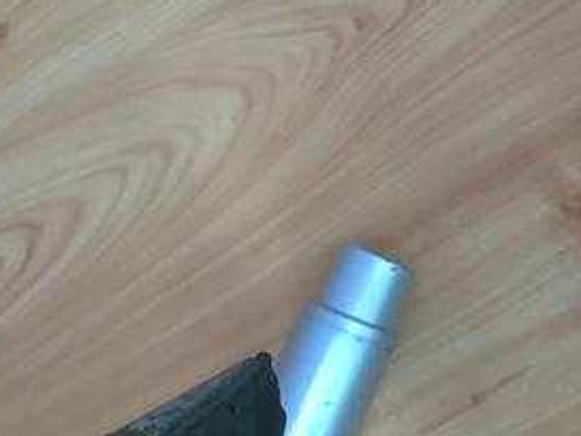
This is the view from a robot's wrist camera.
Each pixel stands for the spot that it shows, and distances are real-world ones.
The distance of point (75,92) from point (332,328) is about 0.128 m.
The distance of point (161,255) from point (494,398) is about 0.121 m.
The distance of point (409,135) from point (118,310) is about 0.113 m.
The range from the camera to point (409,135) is 0.305 m.
